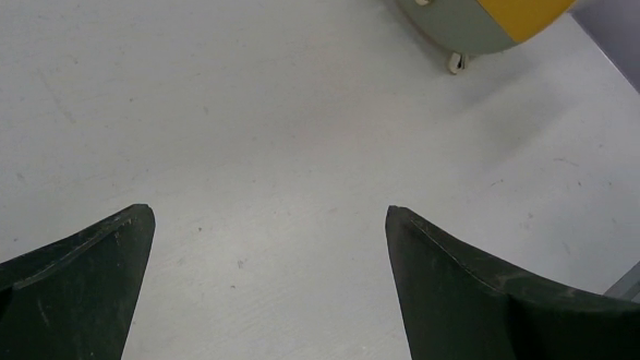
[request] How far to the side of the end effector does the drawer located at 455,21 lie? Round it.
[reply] 20 centimetres right
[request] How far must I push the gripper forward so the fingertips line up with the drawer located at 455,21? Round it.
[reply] 35 centimetres
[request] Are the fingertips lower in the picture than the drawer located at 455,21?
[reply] yes
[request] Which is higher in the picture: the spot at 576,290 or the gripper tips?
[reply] the gripper tips
